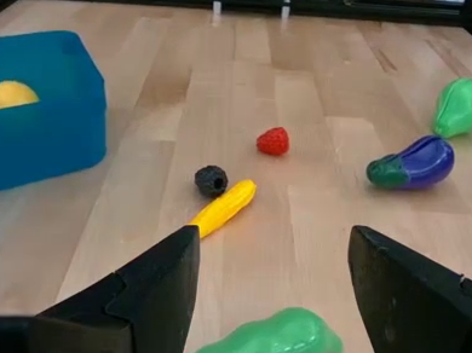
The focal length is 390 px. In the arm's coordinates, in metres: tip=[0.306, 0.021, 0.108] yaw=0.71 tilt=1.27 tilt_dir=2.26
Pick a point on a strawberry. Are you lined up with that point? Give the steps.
Strawberry: at (275, 139)
Spot straight below the gripper: below the image
Error right in the image ≈ 0.024 m
Error up in the image ≈ 0.200 m
Image right, in the arm's axes = (cos(yaw), sin(yaw)) = (cos(0.71), sin(0.71)) = (0.758, 0.652)
Image up, in the arm's axes = (-sin(yaw), cos(yaw)) = (-0.652, 0.758)
Move = error right * image right + error up * image up = 0.024 * (0.758, 0.652) + 0.200 * (-0.652, 0.758) = (-0.112, 0.167) m
Target = tip + move = (0.306, 0.021) + (-0.112, 0.167) = (0.194, 0.188) m
Distance to move = sqrt((-0.112)^2 + 0.167^2) = 0.201 m
Lined up (within 0.02 m)? 0.201 >= 0.02, so no
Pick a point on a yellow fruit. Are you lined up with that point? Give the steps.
Yellow fruit: at (9, 93)
Spot straight below the gripper: below the image
Error right in the image ≈ -0.190 m
Error up in the image ≈ 0.207 m
Image right, in the arm's axes = (cos(yaw), sin(yaw)) = (cos(0.71), sin(0.71)) = (0.758, 0.652)
Image up, in the arm's axes = (-sin(yaw), cos(yaw)) = (-0.652, 0.758)
Move = error right * image right + error up * image up = -0.190 * (0.758, 0.652) + 0.207 * (-0.652, 0.758) = (-0.279, 0.033) m
Target = tip + move = (0.306, 0.021) + (-0.279, 0.033) = (0.027, 0.054) m
Distance to move = sqrt((-0.279)^2 + 0.033^2) = 0.281 m
Lined up (within 0.02 m)? 0.281 >= 0.02, so no
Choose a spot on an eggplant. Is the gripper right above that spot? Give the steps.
Eggplant: at (414, 168)
Spot straight below the gripper: below the image
Error right in the image ≈ 0.125 m
Error up in the image ≈ 0.160 m
Image right, in the arm's axes = (cos(yaw), sin(yaw)) = (cos(0.71), sin(0.71)) = (0.758, 0.652)
Image up, in the arm's axes = (-sin(yaw), cos(yaw)) = (-0.652, 0.758)
Move = error right * image right + error up * image up = 0.125 * (0.758, 0.652) + 0.160 * (-0.652, 0.758) = (-0.010, 0.203) m
Target = tip + move = (0.306, 0.021) + (-0.010, 0.203) = (0.296, 0.224) m
Distance to move = sqrt((-0.010)^2 + 0.203^2) = 0.203 m
Lined up (within 0.02 m)? 0.203 >= 0.02, so no
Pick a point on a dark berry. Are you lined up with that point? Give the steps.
Dark berry: at (209, 175)
Spot straight below the gripper: below the image
Error right in the image ≈ -0.027 m
Error up in the image ≈ 0.145 m
Image right, in the arm's axes = (cos(yaw), sin(yaw)) = (cos(0.71), sin(0.71)) = (0.758, 0.652)
Image up, in the arm's axes = (-sin(yaw), cos(yaw)) = (-0.652, 0.758)
Move = error right * image right + error up * image up = -0.027 * (0.758, 0.652) + 0.145 * (-0.652, 0.758) = (-0.115, 0.092) m
Target = tip + move = (0.306, 0.021) + (-0.115, 0.092) = (0.191, 0.113) m
Distance to move = sqrt((-0.115)^2 + 0.092^2) = 0.147 m
Lined up (within 0.02 m)? 0.147 >= 0.02, so no
